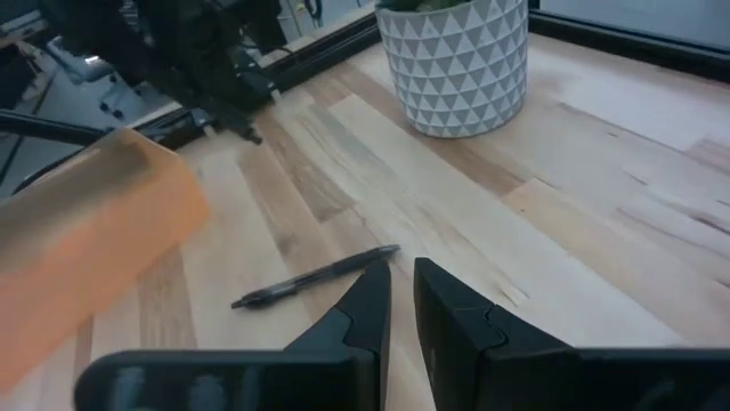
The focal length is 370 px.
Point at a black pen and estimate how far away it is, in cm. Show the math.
Position in the image: (259, 298)
Opposite edges: (234, 308), (399, 248)
Span in the image = √((399 - 234)² + (308 - 248)²) = 176 px
True span ≈ 14.1 cm
Depth = focal length · true span / span in the image = 370 · 14.1 / 176 = 29.6 cm
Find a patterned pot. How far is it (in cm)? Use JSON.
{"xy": [457, 46], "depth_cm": 29.9}
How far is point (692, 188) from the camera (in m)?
0.260
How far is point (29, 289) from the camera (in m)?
0.295
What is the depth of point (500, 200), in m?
0.303
